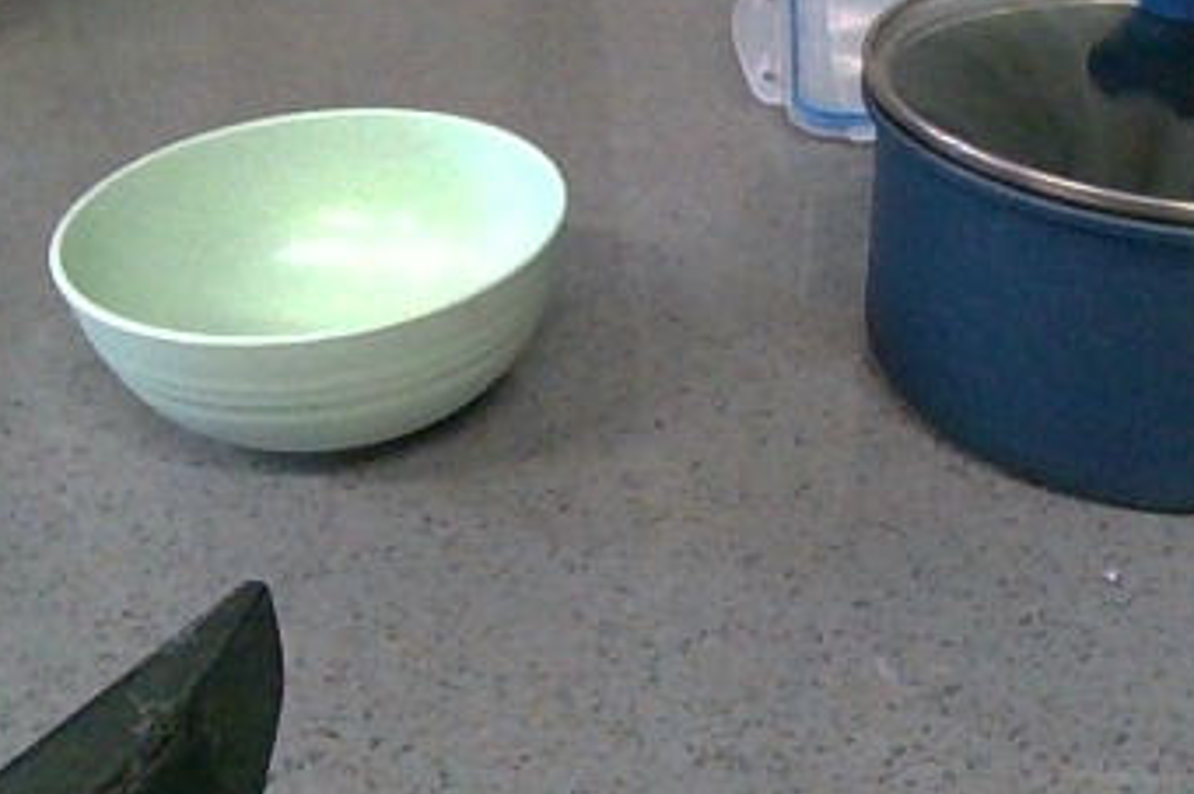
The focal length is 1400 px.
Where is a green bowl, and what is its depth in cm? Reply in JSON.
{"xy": [306, 278], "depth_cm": 41.6}
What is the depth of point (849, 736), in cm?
28.0
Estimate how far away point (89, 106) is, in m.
0.57
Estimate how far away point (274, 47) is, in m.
0.63
